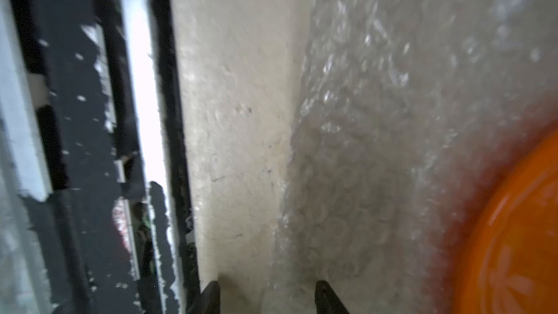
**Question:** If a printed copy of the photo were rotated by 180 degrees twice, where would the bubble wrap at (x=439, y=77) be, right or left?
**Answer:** Right.

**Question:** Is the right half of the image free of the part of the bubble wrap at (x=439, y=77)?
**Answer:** No.

